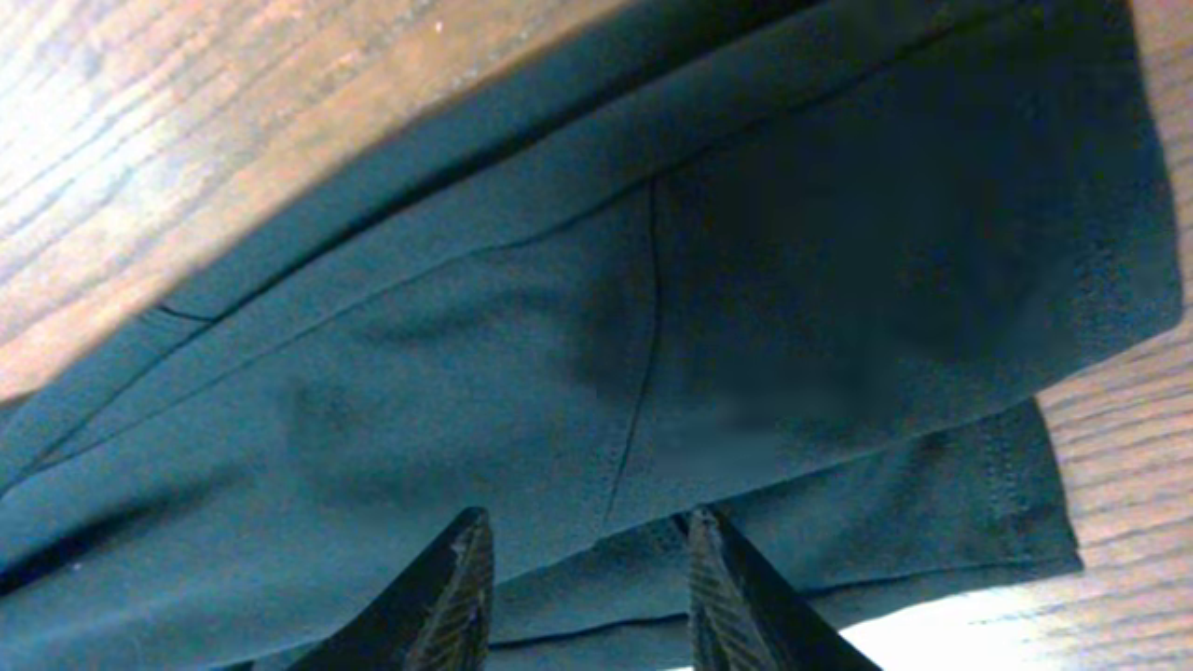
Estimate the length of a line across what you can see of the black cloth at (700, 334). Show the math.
True span ≈ 24.9 cm
Edge pixels: (115, 336), (1157, 333)
Span in the image = √((1157 − 115)² + (336 − 333)²) = 1042 px
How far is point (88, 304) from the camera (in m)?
0.184
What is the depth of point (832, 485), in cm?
12.3
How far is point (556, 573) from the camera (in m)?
0.145
